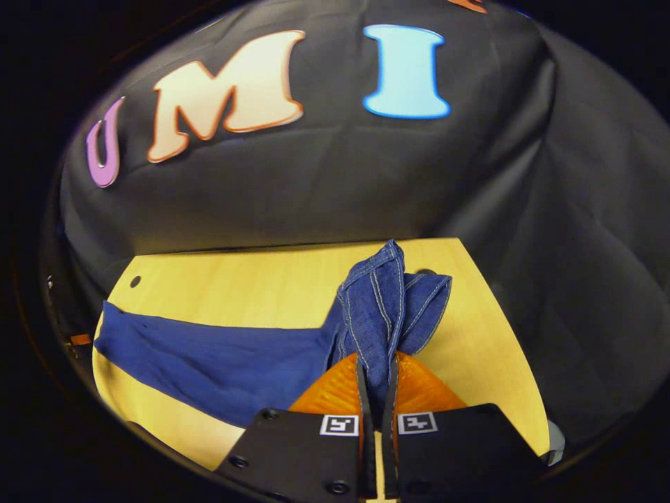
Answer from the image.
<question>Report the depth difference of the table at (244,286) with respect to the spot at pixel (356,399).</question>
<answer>8.7 inches.</answer>
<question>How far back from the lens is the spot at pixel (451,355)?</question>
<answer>7.5 inches.</answer>
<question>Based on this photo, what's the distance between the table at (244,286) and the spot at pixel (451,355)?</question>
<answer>11.2 inches.</answer>
